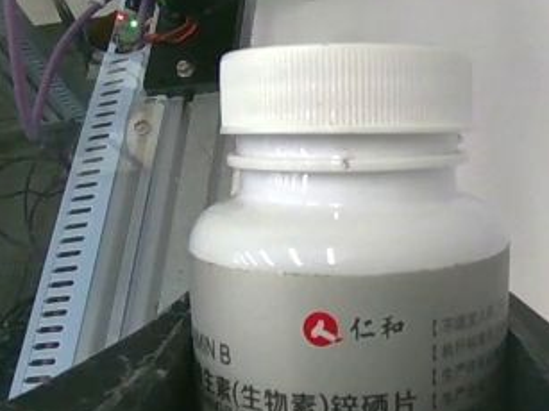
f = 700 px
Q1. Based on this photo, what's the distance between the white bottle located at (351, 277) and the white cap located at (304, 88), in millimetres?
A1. About 26 millimetres.

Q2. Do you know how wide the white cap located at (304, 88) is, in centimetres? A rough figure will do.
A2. Best guess: 1 centimetre.

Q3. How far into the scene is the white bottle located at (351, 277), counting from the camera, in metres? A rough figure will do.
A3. Close to 0.09 metres.

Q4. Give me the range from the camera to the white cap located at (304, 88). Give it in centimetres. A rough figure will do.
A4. Its depth is about 9 centimetres.

